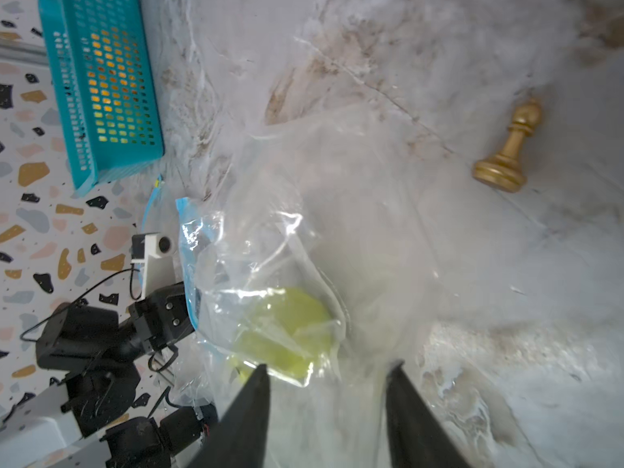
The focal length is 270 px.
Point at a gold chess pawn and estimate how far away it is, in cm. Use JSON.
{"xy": [509, 149], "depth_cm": 13.6}
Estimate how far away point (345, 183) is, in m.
0.220
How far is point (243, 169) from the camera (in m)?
0.316
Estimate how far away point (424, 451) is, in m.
0.060
